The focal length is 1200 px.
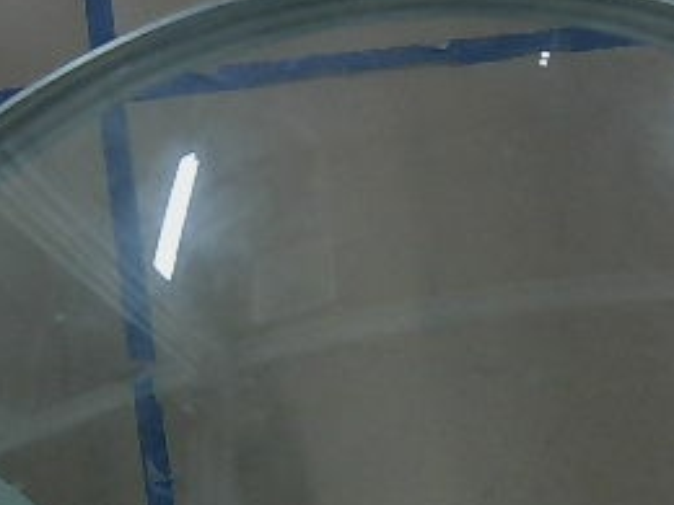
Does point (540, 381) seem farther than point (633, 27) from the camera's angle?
Yes

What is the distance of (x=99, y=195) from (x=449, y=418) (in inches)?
6.13

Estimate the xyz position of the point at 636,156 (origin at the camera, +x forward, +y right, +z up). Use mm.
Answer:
(470, 117, 37)

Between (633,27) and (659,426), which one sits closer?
(633,27)

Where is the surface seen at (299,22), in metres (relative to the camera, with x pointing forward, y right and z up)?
(0.206, -0.006, 0.038)

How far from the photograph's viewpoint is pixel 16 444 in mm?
440

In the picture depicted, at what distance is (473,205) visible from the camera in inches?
18.42

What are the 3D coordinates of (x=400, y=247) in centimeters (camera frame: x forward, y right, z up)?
(46.8, 2.5, 0.2)

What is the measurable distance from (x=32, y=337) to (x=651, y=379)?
0.23 meters

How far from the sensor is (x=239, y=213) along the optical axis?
1.538 feet

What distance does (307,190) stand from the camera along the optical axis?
1.543 ft

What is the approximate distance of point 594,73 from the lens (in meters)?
0.47

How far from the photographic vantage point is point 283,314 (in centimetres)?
46.5

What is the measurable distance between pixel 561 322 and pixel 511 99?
0.09 m

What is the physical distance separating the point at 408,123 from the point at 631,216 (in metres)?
0.09

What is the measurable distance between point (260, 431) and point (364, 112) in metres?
0.13

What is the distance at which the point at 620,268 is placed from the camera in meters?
0.47

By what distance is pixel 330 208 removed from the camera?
470mm

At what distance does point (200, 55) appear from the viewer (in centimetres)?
20.6

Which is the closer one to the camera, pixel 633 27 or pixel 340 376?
pixel 633 27

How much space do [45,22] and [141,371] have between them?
137 mm
